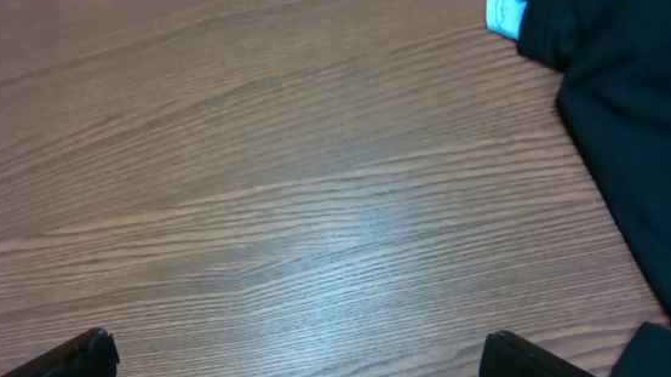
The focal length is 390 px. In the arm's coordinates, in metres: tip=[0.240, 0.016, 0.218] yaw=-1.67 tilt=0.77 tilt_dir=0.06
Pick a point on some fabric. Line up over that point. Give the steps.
Fabric: at (604, 34)
Spot straight below the gripper: (342, 346)
Gap right in the image ≈ 0.213 m
Gap up in the image ≈ 0.231 m
Image right, in the arm's axes = (cos(yaw), sin(yaw)) = (cos(-1.67), sin(-1.67)) = (-0.099, -0.995)
Image up, in the arm's axes = (-sin(yaw), cos(yaw)) = (0.995, -0.099)
Move = gap right × image right + gap up × image up = 0.213 × (-0.099, -0.995) + 0.231 × (0.995, -0.099) = (0.209, -0.235) m
Target = tip + move = (0.240, 0.016) + (0.209, -0.235) = (0.449, -0.219) m
Length of the move = √(0.209² + (-0.235)²) = 0.314 m
Lined up already (within 0.02 m)? 0.314 ≥ 0.02, so no
